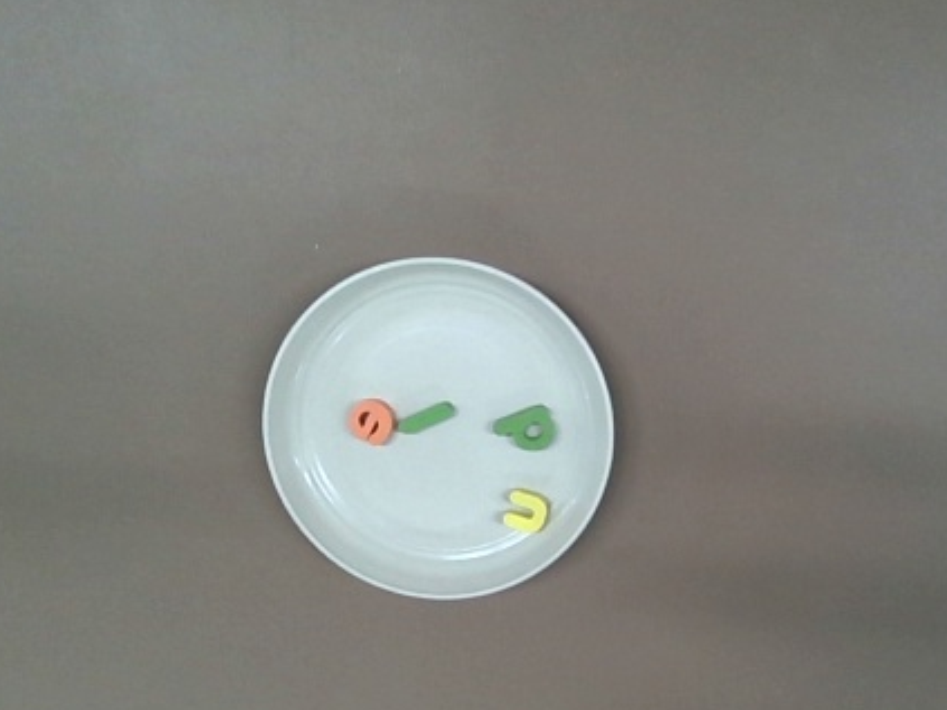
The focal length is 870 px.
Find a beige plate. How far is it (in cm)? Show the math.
Position in the image: (386, 341)
Endpoints: (263, 428), (614, 428)
Apparent span = 614 - 263 = 351 px
True span ≈ 20.0 cm
Depth = focal length * true span / apparent span = 870 * 20.0 / 351 = 49.6 cm
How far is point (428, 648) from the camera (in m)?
0.551
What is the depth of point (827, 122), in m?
0.463
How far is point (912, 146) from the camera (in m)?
0.464
